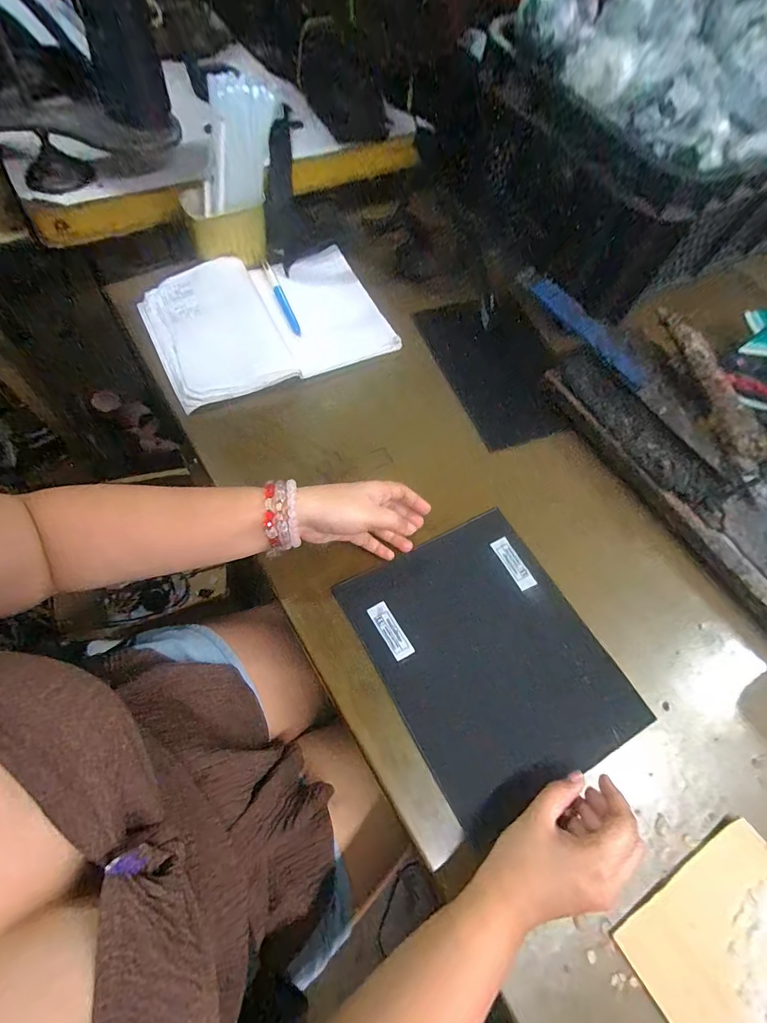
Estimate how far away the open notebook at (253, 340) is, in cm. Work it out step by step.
Endpoints: (156, 354), (368, 292)
True span ≈ 28.5 cm
Apparent span = √((368 - 156)² + (354 - 292)²) = 221 px
Focal length ≈ 410 px
Depth = focal length · true span / apparent span = 410 · 28.5 / 221 = 52.9 cm
